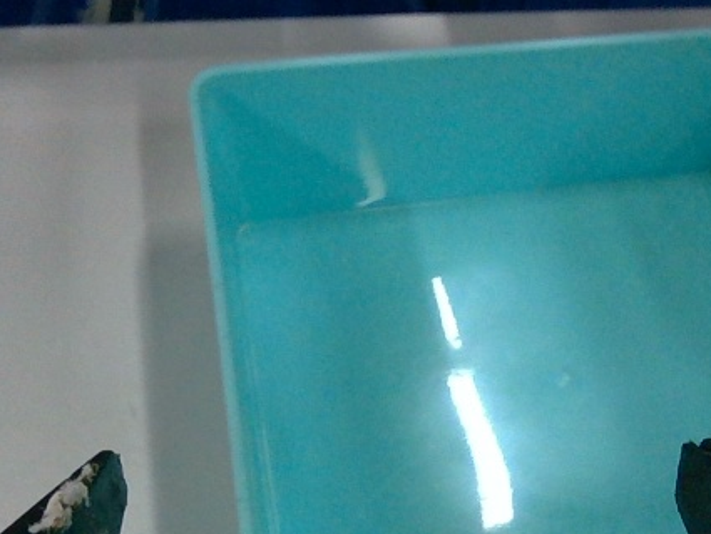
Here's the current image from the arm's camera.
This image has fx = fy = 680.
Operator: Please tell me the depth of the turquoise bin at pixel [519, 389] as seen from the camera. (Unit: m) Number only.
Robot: 0.321
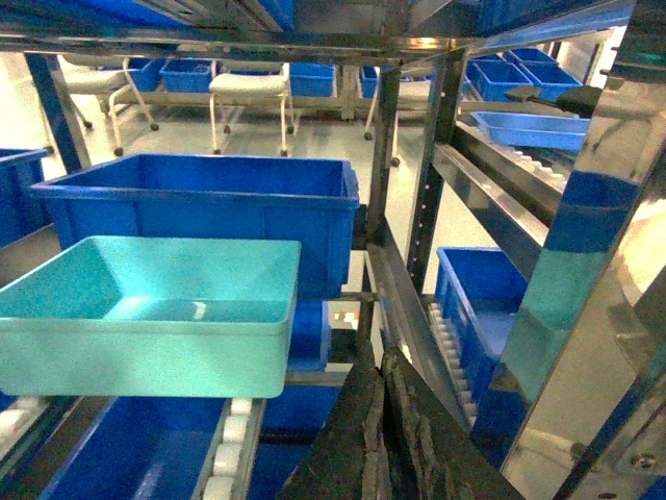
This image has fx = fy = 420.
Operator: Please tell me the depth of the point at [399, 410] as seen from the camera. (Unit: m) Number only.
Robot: 0.078
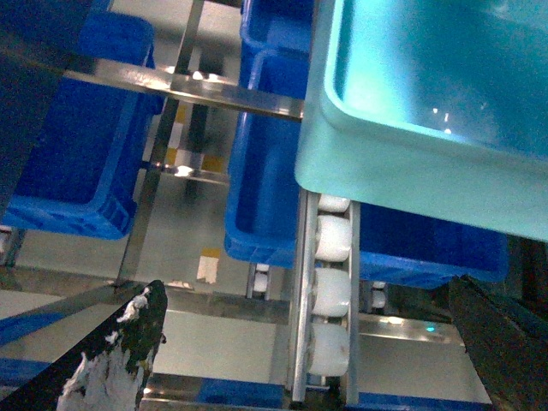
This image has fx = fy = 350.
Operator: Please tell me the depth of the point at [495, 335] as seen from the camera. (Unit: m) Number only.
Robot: 0.083
